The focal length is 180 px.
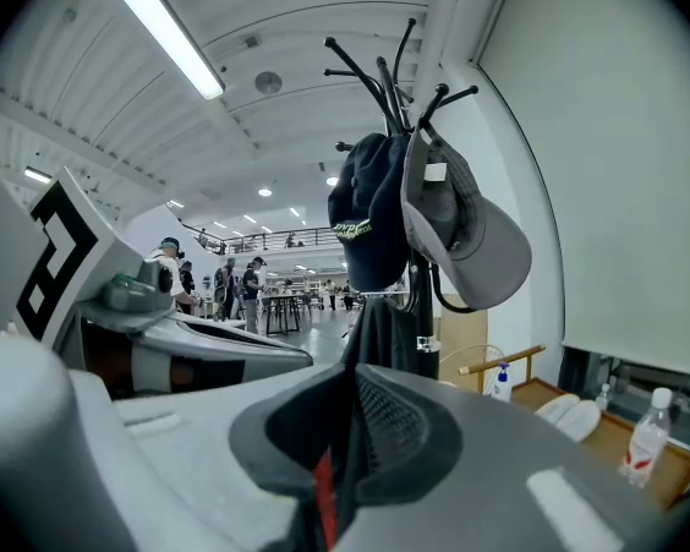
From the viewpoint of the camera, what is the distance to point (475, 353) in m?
0.970

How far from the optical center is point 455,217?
0.755 ft

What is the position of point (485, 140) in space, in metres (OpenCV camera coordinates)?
(0.752, -0.734, 0.702)

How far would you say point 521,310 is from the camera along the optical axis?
24.39 inches

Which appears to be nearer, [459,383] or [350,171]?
[350,171]

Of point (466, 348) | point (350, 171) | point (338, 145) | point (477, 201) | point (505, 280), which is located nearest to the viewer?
point (505, 280)

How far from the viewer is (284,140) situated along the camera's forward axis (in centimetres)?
189.8

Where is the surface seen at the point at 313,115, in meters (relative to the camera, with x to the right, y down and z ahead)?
(-0.349, -1.721, 1.593)

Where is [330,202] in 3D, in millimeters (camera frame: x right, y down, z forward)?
(-26, -135, 325)

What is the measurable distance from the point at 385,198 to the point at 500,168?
906 mm

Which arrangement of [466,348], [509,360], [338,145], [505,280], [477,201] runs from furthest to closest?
[466,348] → [509,360] → [338,145] → [477,201] → [505,280]

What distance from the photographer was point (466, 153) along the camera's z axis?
0.907 meters

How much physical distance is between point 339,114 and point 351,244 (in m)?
2.142

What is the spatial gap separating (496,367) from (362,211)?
2.319 ft

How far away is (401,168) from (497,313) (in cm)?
98.4

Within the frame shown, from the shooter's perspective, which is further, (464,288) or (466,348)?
(466,348)

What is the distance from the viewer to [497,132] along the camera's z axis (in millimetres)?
628

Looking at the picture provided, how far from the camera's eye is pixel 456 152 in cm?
23.3

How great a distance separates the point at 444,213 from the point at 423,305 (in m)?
0.141

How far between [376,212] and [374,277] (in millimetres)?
101

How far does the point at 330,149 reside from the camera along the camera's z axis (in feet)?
6.459

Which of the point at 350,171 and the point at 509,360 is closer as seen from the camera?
the point at 350,171

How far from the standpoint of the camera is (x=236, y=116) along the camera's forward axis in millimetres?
1434
